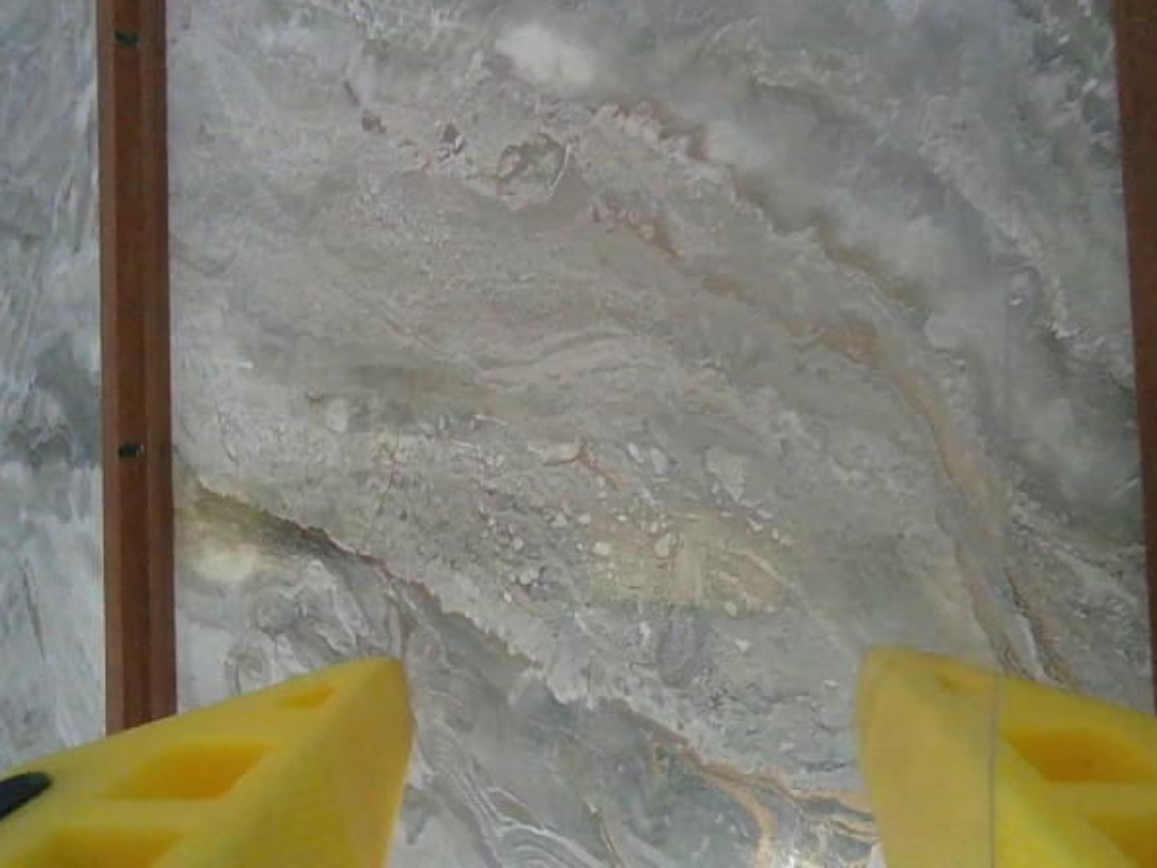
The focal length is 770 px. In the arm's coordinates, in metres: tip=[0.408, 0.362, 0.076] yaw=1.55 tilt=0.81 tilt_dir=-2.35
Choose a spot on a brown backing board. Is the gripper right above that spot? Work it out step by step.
Brown backing board: pixel (137, 456)
Going straight down, the gripper lands at: (813, 615)
Error right in the picture ≈ -0.259 m
Error up in the picture ≈ 0.033 m
Picture right, in the arm's axes = (cos(yaw), sin(yaw)) = (cos(1.55), sin(1.55)) = (0.021, 1.000)
Picture up, in the arm's axes = (-sin(yaw), cos(yaw)) = (-1.000, 0.021)
Move = error right × picture right + error up × picture up = -0.259 × (0.021, 1.000) + 0.033 × (-1.000, 0.021) = (-0.038, -0.258) m
Target = tip + move = (0.408, 0.362) + (-0.038, -0.258) = (0.370, 0.104) m
Distance to move = √((-0.038)² + (-0.258)²) = 0.261 m
Lined up (within 0.02 m)? 0.261 ≥ 0.02, so no
